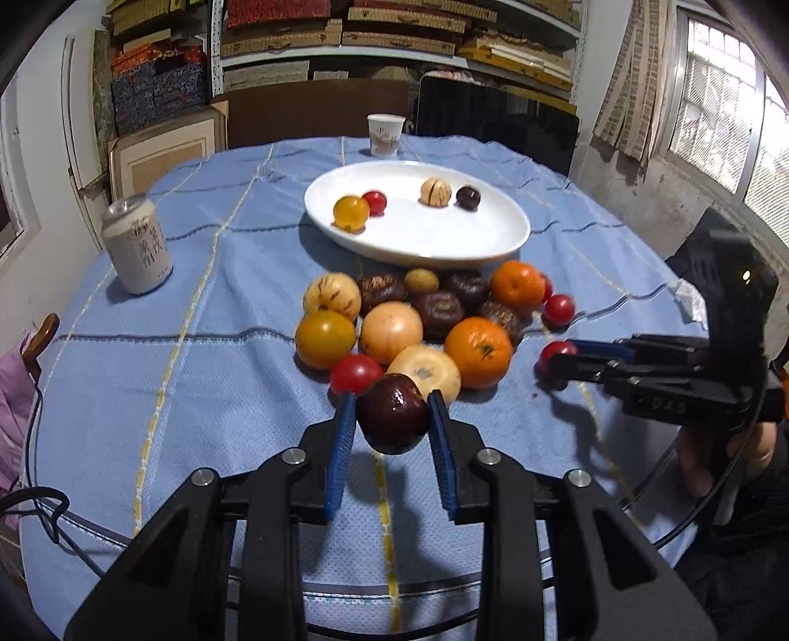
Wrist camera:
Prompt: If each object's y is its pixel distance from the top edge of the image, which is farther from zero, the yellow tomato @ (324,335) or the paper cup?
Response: the yellow tomato

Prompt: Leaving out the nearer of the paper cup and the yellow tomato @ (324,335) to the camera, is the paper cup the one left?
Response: yes

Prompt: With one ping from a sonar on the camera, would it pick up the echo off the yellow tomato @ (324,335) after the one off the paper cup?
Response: no

